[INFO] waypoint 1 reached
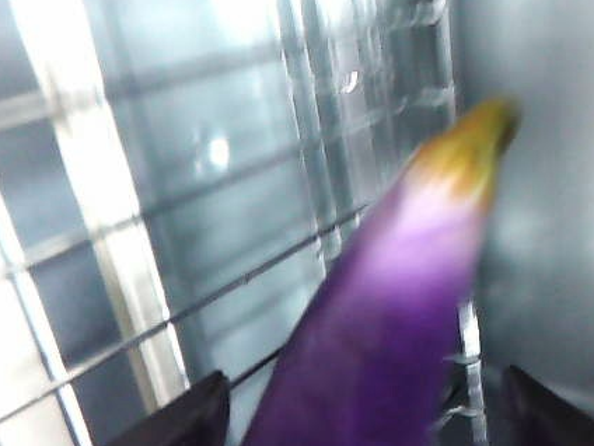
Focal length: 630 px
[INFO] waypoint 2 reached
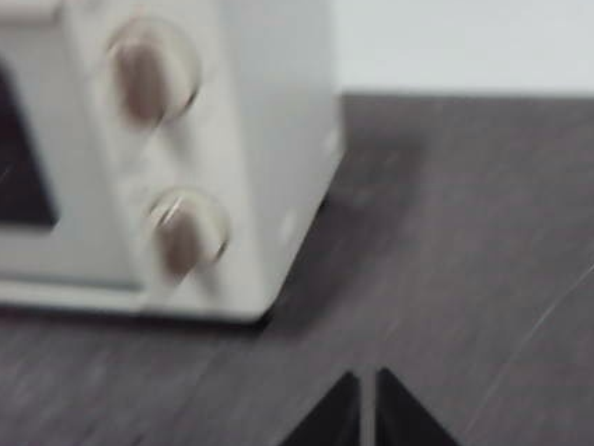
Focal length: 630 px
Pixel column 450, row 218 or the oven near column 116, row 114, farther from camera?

Pixel column 450, row 218 lies farther out.

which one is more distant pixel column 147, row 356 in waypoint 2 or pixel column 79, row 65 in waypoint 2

Pixel column 147, row 356 in waypoint 2 is further away.

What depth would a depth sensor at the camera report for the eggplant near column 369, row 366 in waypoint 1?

Close to 13.0 cm.

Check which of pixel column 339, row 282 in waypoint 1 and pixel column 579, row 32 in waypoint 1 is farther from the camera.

Pixel column 579, row 32 in waypoint 1 is the farther one.

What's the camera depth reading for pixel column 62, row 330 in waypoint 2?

Looks like 36.5 cm.

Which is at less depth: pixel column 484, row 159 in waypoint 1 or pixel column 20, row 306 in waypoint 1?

Pixel column 484, row 159 in waypoint 1.

